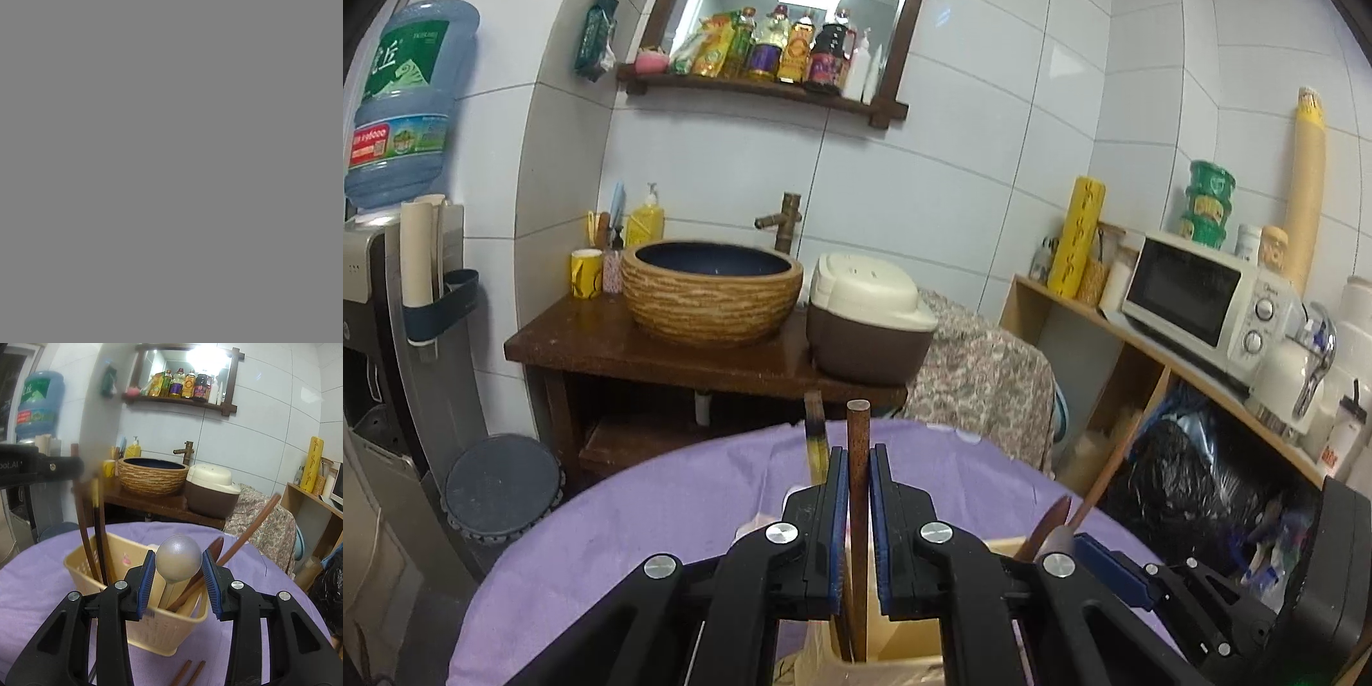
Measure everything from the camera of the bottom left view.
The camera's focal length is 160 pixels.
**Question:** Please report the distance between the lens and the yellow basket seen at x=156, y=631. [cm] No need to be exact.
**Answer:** 13cm.

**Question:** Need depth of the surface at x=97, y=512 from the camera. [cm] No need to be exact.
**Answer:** 17cm.

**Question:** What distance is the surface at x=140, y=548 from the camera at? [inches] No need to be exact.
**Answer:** 7in.

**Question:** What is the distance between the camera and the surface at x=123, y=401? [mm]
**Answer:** 938mm.

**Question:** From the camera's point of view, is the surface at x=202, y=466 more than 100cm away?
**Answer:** No.

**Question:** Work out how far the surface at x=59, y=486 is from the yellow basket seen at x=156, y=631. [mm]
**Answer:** 1005mm.

